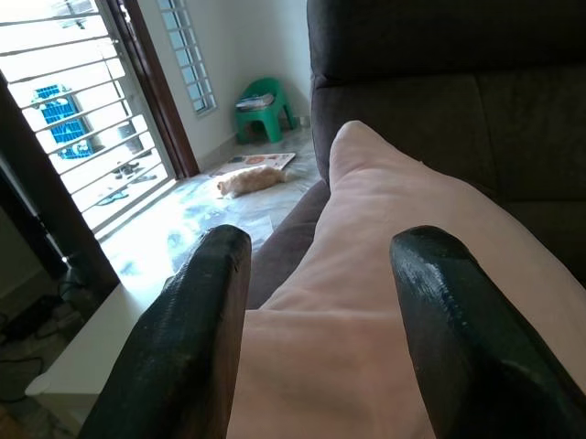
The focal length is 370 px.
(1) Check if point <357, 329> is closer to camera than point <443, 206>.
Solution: Yes.
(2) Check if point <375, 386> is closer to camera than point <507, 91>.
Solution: Yes.
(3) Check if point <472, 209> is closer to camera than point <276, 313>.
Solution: No.
